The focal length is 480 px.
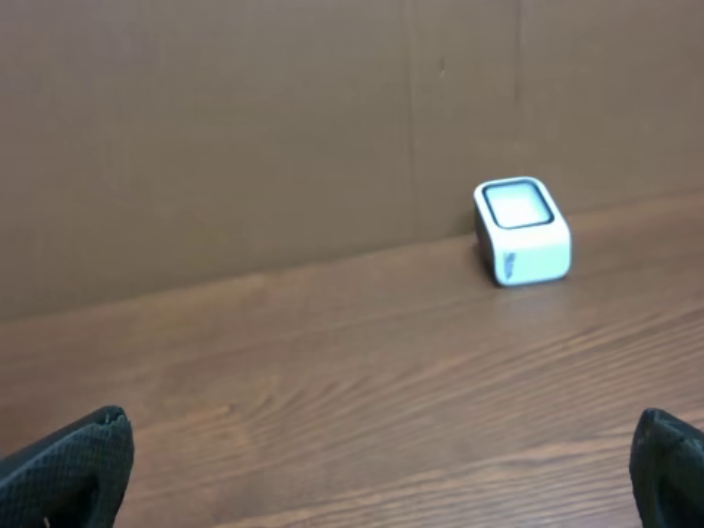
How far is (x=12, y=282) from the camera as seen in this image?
2.151ft

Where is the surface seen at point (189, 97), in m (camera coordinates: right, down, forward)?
(-0.193, -0.199, 0.580)

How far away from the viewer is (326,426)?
409mm

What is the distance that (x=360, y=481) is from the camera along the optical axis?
35.5 centimetres

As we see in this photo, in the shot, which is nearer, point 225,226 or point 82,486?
point 82,486

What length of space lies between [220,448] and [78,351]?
10.53 inches

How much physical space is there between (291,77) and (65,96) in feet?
0.86

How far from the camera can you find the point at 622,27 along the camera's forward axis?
59.5 centimetres

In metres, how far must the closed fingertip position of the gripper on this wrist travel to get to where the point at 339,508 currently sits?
0.28

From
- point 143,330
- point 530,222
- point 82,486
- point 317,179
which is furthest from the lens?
point 317,179

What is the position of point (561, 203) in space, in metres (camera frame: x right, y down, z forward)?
(0.312, -0.091, 0.694)

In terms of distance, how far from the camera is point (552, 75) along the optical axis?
61.3 cm

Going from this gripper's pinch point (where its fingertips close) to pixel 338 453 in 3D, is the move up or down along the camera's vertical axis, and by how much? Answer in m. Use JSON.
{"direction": "down", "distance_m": 0.118}

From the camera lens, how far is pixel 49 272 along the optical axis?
0.65 meters

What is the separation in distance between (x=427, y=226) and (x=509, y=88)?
0.21m

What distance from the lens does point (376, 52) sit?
1.901ft

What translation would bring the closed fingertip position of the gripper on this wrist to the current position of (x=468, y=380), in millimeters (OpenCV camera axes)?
(103, 72, 336)

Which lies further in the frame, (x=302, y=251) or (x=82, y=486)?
(x=302, y=251)

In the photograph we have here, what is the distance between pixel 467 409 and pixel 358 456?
0.10 m

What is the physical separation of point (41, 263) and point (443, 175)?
0.55 metres

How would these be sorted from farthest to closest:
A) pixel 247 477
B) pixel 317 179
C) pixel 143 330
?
pixel 317 179 > pixel 143 330 > pixel 247 477

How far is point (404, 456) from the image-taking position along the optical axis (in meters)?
0.37

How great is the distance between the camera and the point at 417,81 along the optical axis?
599 mm

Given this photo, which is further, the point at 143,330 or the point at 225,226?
the point at 225,226

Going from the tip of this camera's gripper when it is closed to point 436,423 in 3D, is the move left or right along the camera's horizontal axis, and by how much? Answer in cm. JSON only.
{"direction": "right", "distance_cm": 6.7}

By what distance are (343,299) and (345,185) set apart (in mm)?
165

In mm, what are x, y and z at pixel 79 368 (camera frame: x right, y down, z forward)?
(-297, 115, 533)
